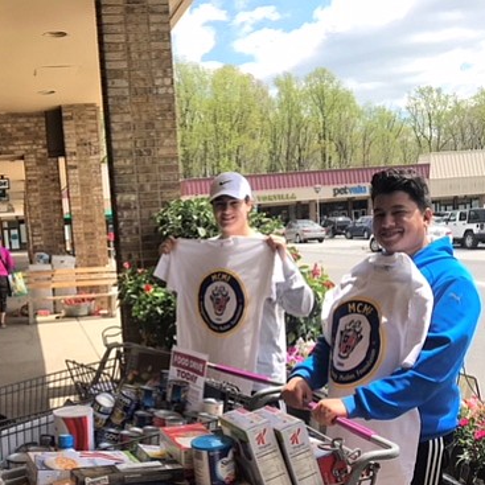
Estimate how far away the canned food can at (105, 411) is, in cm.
266.6
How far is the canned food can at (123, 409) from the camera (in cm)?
264.6
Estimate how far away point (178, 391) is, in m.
2.605
